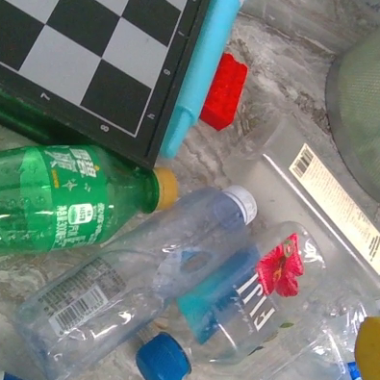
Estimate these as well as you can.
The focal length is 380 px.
**Question:** How far apart are the green bottle near (1, 203) and the surface at (264, 67) in real space, point to point? Reply in plain English.
**Answer:** As the crow flies, the green bottle near (1, 203) to the surface at (264, 67) is 30.9 cm.

**Question:** Checking: how far is the green bottle near (1, 203) from my camera right now? Reply in plain English.
**Answer:** The distance between the lens and the green bottle near (1, 203) is 17.5 cm.

**Question:** When you look at this picture and think about how far things are from the camera, which would you say is nearer, the red-flower bottle near (261, 290) or the surface at (350, 127)? Reply in plain English.
**Answer:** Looking at the red-flower bottle near (261, 290) and the surface at (350, 127), the camera sits closer to the red-flower bottle near (261, 290).

**Question:** Say the depth of the surface at (5, 272). Reply in plain English.
**Answer:** The depth at the surface at (5, 272) is 22.2 cm.

**Question:** Figure out whether the surface at (4, 194) or the red block near (222, 91) is nearer the camera. Reply in plain English.
**Answer:** Between the red block near (222, 91) and the surface at (4, 194), the lens is nearest to the surface at (4, 194).

**Question:** Distance of the surface at (369, 65) from the lens? Reply in plain English.
**Answer:** From the look of it, the surface at (369, 65) is 40.2 cm from the camera.

**Question:** I'm checking: the surface at (337, 309) further than 50 cm from the camera? Answer yes or no.
**Answer:** No

